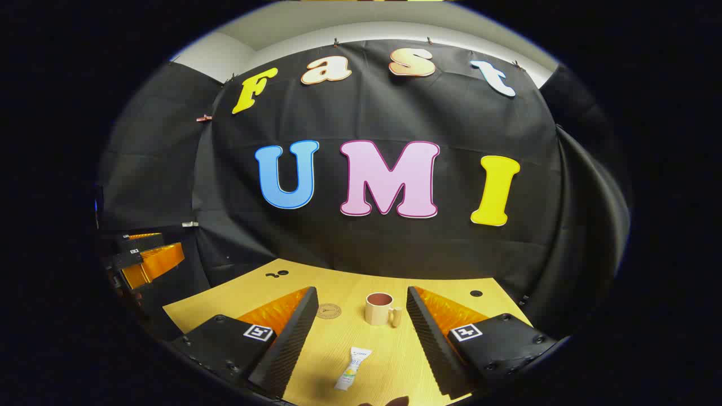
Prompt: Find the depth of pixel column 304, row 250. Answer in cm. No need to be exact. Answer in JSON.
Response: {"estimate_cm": 82}

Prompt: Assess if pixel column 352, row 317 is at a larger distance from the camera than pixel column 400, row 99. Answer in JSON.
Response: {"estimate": false}

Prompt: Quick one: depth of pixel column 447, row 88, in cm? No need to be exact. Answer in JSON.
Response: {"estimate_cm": 50}

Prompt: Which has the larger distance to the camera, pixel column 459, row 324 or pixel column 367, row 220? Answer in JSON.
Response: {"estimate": "pixel column 367, row 220"}

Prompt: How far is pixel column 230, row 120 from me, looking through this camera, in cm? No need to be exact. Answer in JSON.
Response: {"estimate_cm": 68}

